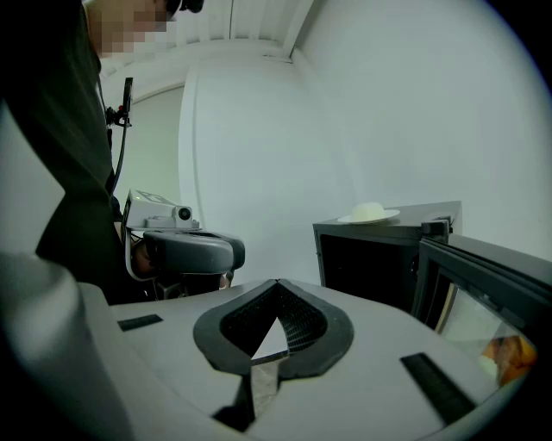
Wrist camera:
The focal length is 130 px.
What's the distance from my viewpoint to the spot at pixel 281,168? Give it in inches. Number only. 29.8
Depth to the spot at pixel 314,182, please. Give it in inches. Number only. 31.0
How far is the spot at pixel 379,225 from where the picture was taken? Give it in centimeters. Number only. 21.7
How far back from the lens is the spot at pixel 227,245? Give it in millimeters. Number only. 81
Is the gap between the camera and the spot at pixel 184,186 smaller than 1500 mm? yes
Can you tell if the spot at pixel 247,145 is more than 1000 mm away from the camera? no
